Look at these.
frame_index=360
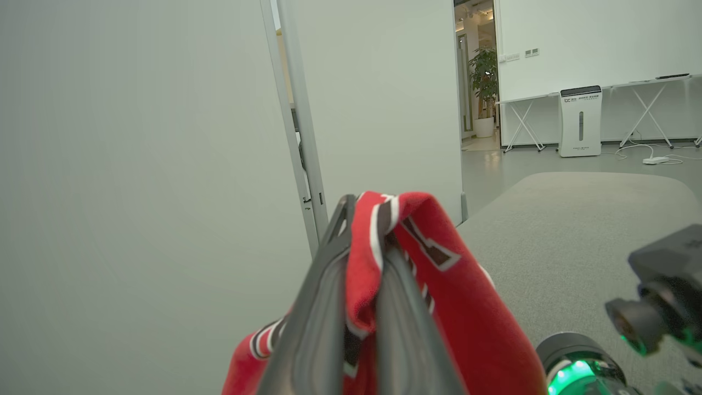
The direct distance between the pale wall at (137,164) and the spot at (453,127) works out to 1.270 m.
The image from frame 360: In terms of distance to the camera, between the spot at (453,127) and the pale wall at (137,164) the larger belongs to the spot at (453,127).
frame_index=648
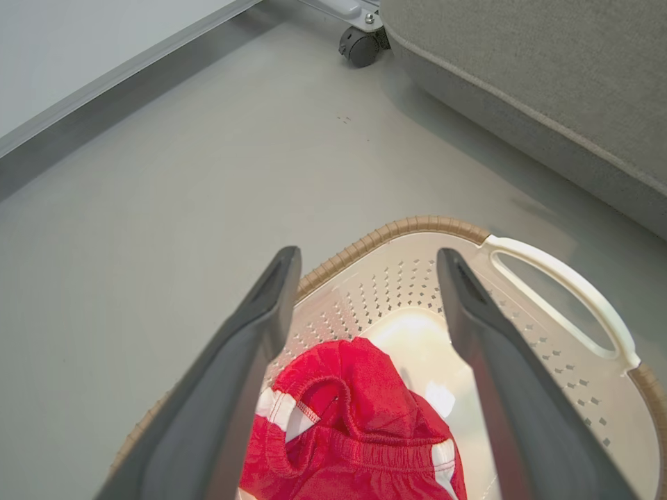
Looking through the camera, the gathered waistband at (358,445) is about 0.261 m away.
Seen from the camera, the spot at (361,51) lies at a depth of 0.524 m.
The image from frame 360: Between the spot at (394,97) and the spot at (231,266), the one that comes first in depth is the spot at (231,266).
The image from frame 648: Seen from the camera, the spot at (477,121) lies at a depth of 0.406 m.
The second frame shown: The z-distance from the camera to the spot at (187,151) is 0.496 m.
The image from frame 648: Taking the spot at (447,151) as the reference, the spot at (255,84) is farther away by 0.088 m.
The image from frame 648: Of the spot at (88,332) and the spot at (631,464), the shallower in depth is the spot at (631,464).
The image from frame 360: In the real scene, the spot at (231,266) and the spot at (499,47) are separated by 4.218 m, point to point.
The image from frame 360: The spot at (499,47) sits 3.508 m from the camera.
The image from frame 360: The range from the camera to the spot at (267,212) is 0.660 m.
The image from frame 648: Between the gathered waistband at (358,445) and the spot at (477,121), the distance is 0.377 m.
